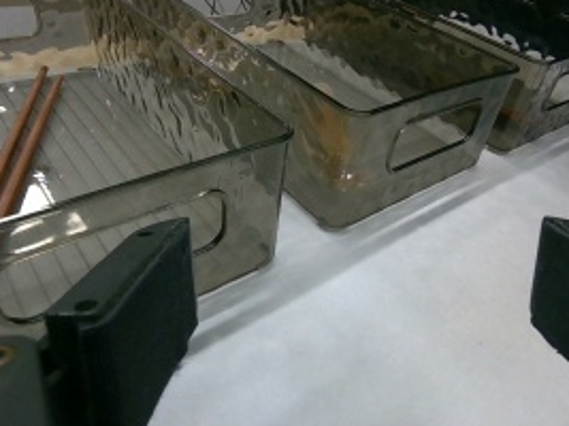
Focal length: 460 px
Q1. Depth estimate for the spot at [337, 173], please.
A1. About 0.237 m.

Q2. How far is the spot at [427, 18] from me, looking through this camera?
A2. About 0.358 m.

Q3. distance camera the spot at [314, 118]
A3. About 0.234 m.

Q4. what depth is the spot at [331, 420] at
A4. About 0.179 m.

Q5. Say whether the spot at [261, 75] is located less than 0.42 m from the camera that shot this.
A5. Yes.

